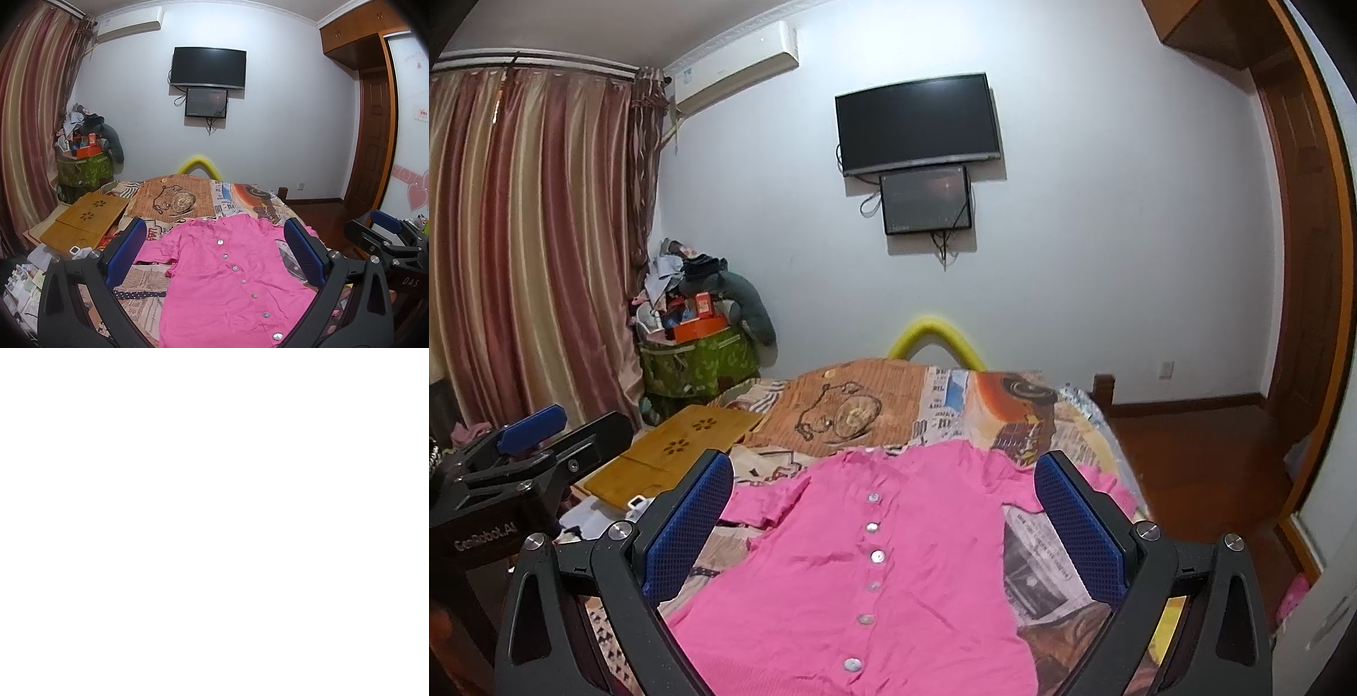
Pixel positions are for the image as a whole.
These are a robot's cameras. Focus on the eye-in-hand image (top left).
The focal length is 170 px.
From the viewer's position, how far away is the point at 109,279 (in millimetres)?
57

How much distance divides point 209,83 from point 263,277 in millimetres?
1543

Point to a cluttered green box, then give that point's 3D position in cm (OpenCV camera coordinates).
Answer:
[85, 166], at (-119.8, -6.8, 118.1)

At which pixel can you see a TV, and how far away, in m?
(209, 67), 1.348 m

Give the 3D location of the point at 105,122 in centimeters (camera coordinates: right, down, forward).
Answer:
(-123.0, -57.1, 149.7)

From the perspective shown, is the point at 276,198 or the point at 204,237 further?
the point at 276,198

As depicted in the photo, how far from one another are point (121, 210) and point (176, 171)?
3.278ft

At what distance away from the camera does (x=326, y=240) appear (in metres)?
1.246

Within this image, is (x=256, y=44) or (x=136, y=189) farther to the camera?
(x=256, y=44)

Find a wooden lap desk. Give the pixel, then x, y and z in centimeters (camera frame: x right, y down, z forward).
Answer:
(85, 219), at (-62.2, 22.3, 58.9)

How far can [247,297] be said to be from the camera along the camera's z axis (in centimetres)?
27.7

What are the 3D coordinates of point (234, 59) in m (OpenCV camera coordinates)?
(0.196, -1.121, 1.326)

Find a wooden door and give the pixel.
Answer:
(375,138)

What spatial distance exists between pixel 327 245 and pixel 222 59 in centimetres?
205.7

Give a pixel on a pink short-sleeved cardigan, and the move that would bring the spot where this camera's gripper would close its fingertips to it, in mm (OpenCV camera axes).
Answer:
(231, 278), offset (38, 217, 205)

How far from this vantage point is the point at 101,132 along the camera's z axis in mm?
1318

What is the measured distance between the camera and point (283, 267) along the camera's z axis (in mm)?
371

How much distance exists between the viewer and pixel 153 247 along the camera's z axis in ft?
1.440

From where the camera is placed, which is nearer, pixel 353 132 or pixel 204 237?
pixel 204 237

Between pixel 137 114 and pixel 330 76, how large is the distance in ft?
7.710

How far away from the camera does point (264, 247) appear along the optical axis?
1.474 feet

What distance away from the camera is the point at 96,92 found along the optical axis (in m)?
1.378

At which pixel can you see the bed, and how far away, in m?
[173,203], 0.808 m
